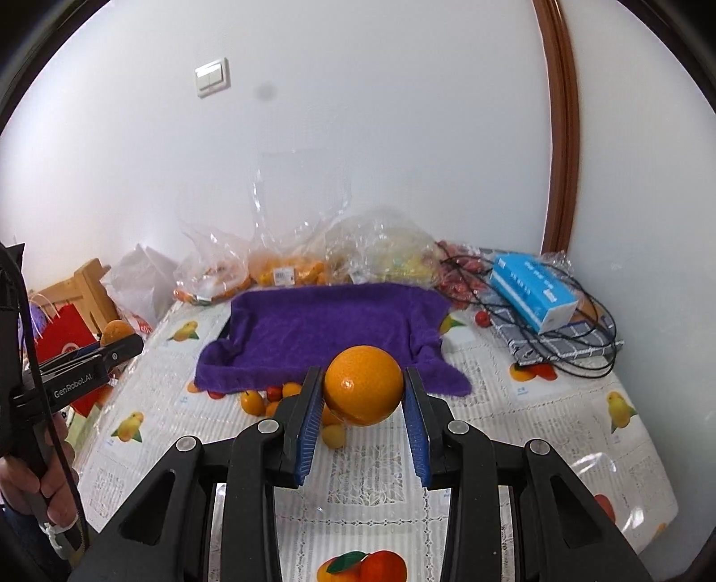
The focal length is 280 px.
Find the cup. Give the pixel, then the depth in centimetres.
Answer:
no cup visible
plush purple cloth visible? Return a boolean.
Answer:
true
